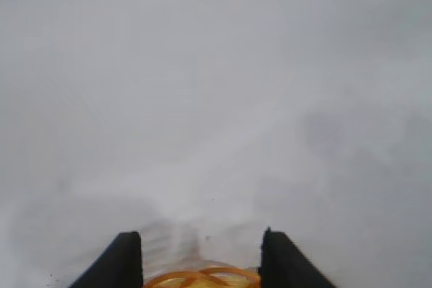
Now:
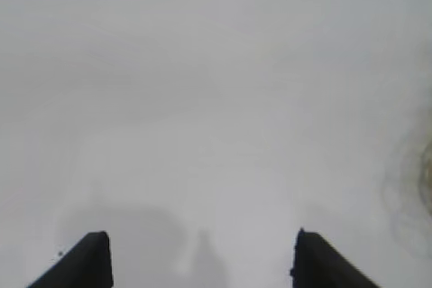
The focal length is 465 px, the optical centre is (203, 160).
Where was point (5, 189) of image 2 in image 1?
out of view
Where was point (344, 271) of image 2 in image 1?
on the gripper
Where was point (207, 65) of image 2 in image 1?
out of view
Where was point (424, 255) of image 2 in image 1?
out of view
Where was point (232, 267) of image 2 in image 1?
out of view
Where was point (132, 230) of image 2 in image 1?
out of view
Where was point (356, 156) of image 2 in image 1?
out of view
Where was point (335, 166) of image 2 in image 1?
out of view
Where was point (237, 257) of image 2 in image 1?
out of view
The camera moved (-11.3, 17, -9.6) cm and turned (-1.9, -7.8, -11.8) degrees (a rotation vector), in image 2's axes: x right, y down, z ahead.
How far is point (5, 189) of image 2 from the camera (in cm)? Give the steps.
Same point in image 1: out of view, so can't triangulate
Depth by eye ≈ 35.3 cm
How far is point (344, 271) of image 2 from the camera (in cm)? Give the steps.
Same point in image 1: it moves with the camera, so can't triangulate
Depth by eye ≈ 9.9 cm
